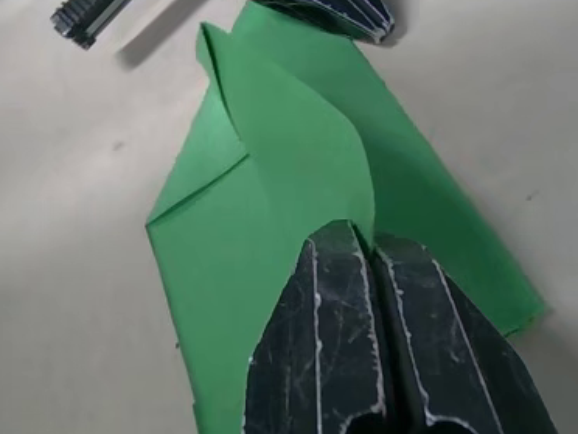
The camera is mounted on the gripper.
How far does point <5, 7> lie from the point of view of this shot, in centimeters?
About 24.1 cm.
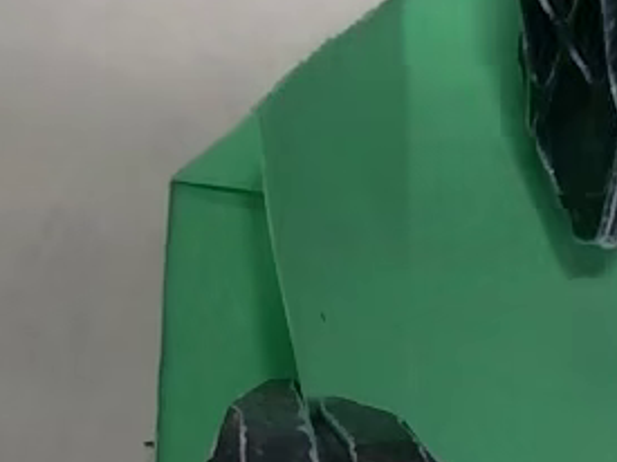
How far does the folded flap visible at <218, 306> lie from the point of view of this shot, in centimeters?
About 10.9 cm.
